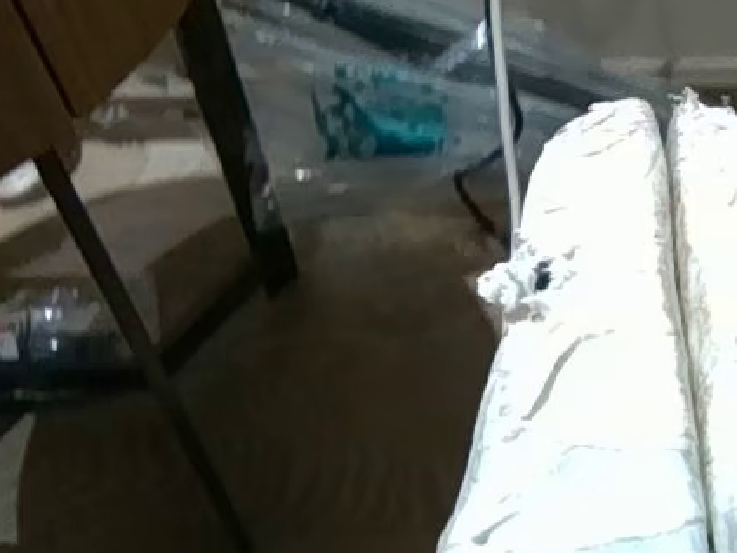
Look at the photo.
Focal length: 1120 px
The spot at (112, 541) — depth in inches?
I'd estimate 31.7 inches.
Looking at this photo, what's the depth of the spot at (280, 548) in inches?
30.8 inches.
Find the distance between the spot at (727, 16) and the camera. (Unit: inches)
I'd estimate 32.7 inches.
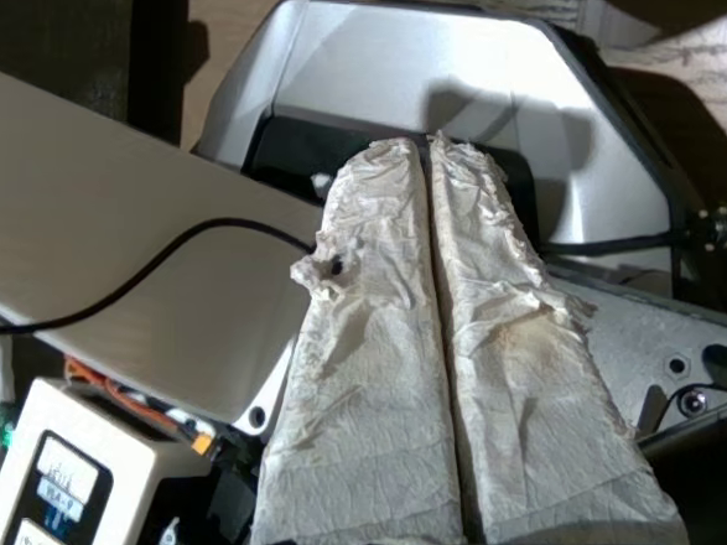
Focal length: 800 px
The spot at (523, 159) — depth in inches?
I'd estimate 23.1 inches.
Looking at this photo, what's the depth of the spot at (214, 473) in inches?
18.2 inches.
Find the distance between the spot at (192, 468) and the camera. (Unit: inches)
I'd estimate 17.8 inches.
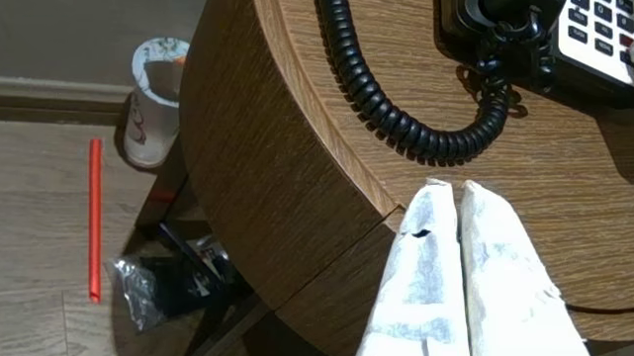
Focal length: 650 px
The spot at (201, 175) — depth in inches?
I'd estimate 16.9 inches.
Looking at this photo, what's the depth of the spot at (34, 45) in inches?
31.7 inches.
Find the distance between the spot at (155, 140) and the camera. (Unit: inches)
I'd estimate 34.9 inches.
